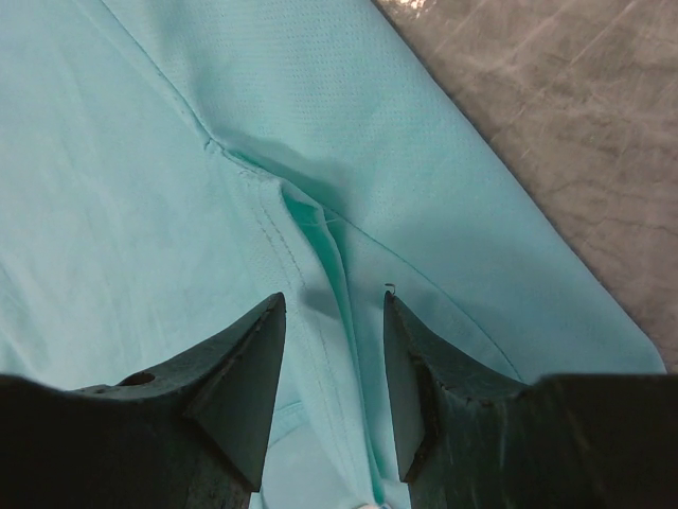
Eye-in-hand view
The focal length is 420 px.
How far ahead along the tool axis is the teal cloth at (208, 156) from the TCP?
Approx. 2.2 inches.
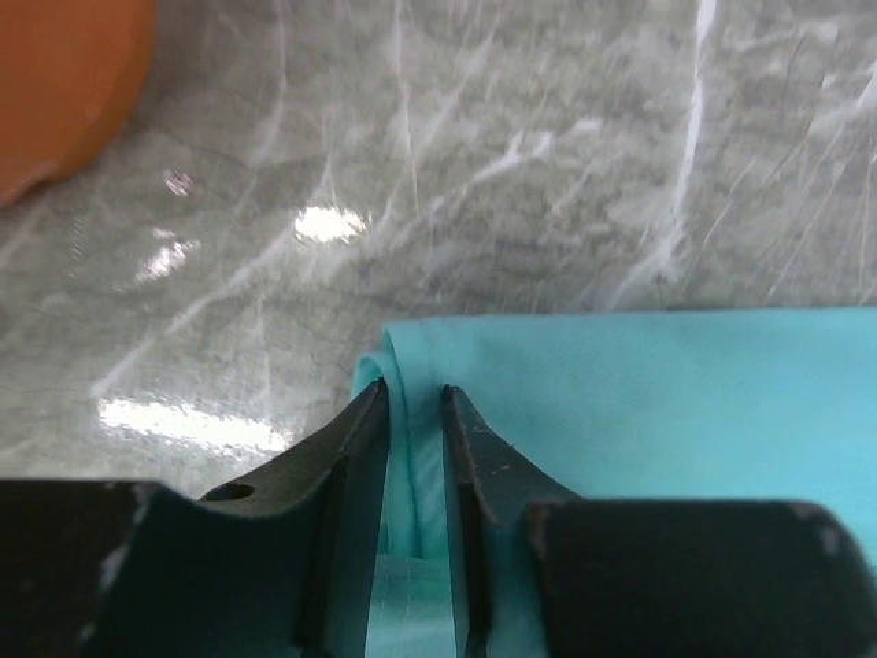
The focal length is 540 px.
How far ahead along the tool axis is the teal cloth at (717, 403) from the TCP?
Approx. 0.3 inches.
